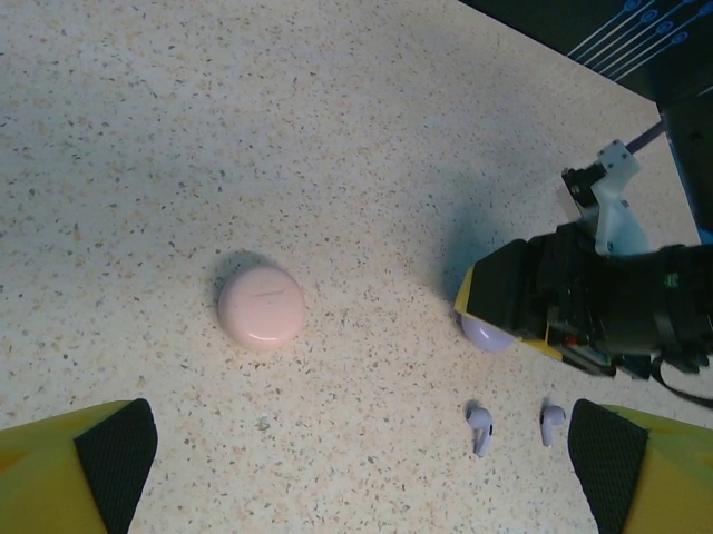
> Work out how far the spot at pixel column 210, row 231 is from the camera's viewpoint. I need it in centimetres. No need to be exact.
approximately 26 centimetres
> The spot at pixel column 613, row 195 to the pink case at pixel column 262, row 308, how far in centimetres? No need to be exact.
approximately 22 centimetres
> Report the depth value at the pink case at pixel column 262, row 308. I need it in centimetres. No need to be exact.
approximately 24 centimetres
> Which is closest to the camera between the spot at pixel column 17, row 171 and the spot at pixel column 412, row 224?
the spot at pixel column 17, row 171
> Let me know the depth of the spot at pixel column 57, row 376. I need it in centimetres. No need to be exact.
approximately 20 centimetres
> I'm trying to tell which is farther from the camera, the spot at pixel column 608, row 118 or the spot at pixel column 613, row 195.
the spot at pixel column 608, row 118
